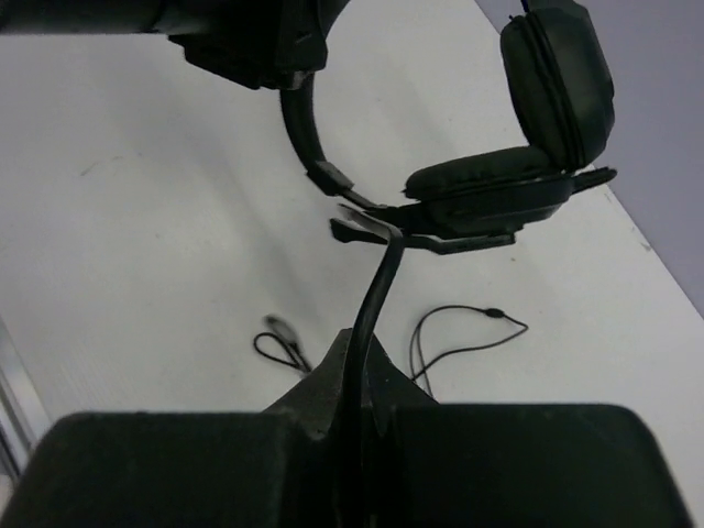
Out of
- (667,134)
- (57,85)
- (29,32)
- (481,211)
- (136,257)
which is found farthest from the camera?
(667,134)

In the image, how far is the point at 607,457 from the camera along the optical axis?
0.031m

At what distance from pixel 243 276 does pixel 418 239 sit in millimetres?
224

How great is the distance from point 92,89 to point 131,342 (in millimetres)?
273

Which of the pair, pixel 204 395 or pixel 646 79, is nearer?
pixel 204 395

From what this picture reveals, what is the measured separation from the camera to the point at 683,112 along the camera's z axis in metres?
0.488

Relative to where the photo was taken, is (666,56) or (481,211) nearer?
(481,211)

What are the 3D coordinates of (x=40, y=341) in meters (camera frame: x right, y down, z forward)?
(-0.279, 0.066, 0.376)

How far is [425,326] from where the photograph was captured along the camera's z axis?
0.473m

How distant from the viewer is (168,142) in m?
0.457

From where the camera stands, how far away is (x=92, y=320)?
15.41 inches

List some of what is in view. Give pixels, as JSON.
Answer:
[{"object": "black cable", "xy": [378, 279]}]

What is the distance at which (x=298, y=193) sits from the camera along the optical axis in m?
0.479

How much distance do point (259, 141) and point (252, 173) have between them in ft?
0.134

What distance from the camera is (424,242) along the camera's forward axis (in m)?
0.280

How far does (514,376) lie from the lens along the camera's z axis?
48.3 centimetres

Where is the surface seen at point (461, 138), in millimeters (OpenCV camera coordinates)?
(135, -167, 559)

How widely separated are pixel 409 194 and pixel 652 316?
1.558 feet
